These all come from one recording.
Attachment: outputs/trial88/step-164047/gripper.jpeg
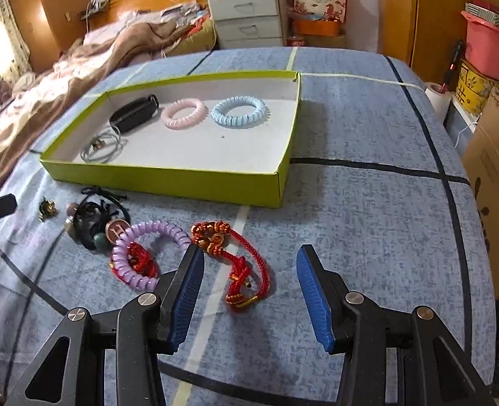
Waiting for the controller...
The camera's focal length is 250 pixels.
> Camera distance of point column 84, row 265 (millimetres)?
154
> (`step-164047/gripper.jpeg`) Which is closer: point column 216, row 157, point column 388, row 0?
point column 216, row 157
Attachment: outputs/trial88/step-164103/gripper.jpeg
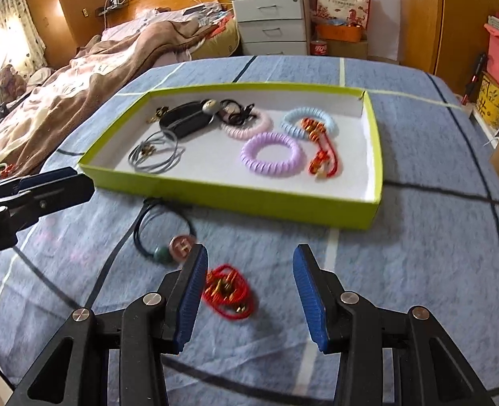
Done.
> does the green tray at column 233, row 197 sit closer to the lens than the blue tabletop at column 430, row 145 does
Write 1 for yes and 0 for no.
1
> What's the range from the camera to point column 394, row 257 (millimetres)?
141
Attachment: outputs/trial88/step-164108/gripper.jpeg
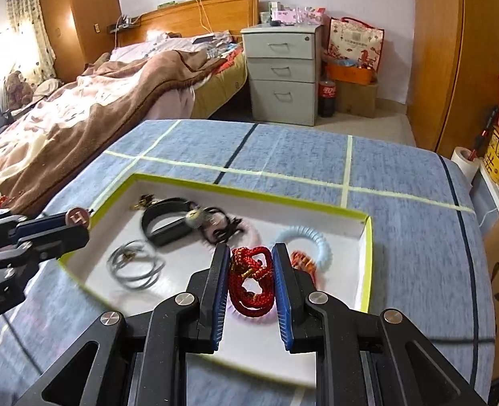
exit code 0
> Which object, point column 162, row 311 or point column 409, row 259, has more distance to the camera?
point column 409, row 259
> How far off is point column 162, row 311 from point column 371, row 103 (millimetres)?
1632
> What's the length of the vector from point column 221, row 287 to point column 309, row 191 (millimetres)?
210
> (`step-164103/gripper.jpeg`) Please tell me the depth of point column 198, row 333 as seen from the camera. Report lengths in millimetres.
133
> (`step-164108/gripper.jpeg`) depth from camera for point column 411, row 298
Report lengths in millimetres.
170
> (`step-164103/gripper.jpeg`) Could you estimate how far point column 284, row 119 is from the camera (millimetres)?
237
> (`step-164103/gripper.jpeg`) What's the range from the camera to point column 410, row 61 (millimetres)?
970
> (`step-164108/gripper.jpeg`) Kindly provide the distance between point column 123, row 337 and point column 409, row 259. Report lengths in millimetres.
237
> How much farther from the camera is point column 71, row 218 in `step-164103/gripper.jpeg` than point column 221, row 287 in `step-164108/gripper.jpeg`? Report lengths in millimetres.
123
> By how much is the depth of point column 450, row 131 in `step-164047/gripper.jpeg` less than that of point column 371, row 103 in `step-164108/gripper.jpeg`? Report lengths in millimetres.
588
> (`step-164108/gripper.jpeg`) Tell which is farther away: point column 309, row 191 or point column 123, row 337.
point column 309, row 191
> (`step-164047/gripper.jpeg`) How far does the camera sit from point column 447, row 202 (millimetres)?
141
